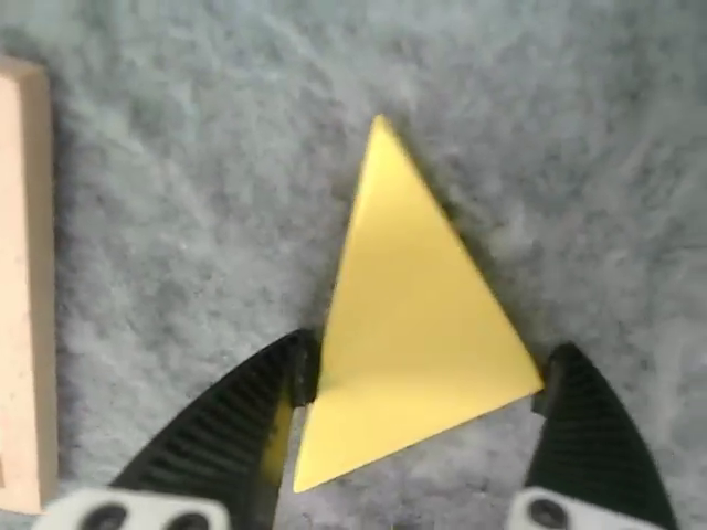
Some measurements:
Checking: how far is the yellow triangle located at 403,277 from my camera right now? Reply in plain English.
From the viewpoint of this photo, the yellow triangle located at 403,277 is 10.0 centimeters away.
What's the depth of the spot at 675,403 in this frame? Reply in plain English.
From the lens, the spot at 675,403 is about 12.0 centimeters away.
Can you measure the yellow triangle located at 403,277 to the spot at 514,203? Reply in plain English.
The real-world distance between the yellow triangle located at 403,277 and the spot at 514,203 is approximately 2.5 centimeters.
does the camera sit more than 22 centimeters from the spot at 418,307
No.
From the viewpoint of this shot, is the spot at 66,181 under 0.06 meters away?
No.
